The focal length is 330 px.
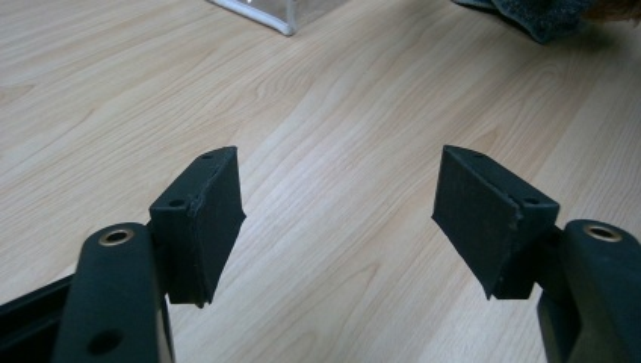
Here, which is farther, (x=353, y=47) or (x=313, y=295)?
(x=353, y=47)

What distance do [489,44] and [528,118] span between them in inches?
4.08

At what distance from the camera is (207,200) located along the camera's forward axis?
3.26 inches

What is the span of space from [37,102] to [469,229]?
0.313m

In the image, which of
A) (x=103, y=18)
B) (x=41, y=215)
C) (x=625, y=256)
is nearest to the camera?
(x=625, y=256)

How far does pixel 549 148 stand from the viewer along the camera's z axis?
9.21 inches

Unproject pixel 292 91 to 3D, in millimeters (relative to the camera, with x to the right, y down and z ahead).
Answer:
(-23, -73, 264)

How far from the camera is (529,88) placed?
275 mm

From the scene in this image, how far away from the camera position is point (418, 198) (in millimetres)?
206

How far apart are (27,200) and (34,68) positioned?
0.146 meters

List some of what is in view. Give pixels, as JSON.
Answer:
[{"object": "grey fuzzy cloth", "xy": [535, 12]}]

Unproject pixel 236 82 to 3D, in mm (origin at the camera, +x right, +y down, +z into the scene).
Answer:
(-69, -82, 270)

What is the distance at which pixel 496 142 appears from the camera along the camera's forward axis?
9.30 inches

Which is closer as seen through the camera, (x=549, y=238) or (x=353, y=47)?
(x=549, y=238)

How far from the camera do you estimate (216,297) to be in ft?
0.549

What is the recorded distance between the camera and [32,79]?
10.46 inches

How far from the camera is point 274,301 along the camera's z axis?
0.547 feet

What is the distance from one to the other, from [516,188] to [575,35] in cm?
35.9
